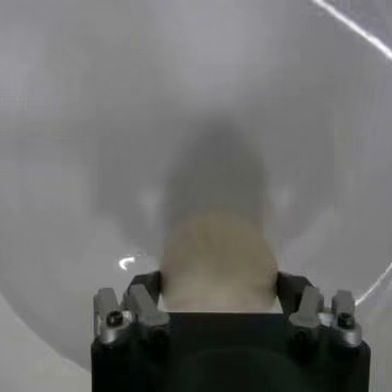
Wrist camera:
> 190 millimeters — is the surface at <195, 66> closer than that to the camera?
Nope.
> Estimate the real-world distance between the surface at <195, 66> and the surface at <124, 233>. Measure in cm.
Approx. 13.1 centimeters.
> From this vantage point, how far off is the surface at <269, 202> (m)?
Approx. 0.260 meters.
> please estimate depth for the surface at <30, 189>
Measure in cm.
Approx. 24.2 centimeters.
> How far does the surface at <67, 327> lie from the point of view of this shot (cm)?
Approx. 24.0 centimeters.
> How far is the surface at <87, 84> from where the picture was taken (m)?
Approx. 0.244 meters.
